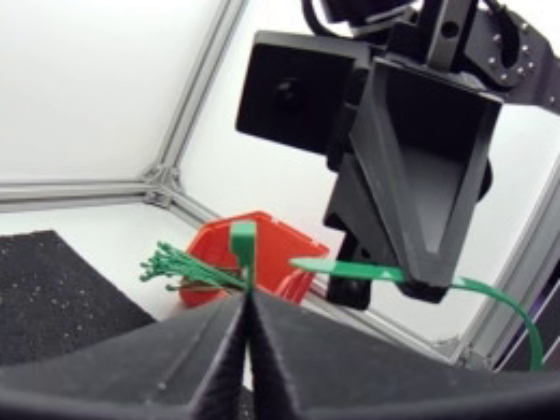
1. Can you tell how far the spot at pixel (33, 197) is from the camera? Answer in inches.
About 28.5 inches.
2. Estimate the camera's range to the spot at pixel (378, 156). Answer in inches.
It's 5.8 inches away.
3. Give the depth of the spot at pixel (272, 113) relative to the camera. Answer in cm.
Estimated at 20.9 centimetres.
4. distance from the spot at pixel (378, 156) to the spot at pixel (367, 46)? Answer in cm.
Estimated: 8.6 centimetres.
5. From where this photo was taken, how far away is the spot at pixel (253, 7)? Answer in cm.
Its depth is about 93.7 centimetres.
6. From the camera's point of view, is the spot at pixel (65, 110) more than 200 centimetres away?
no
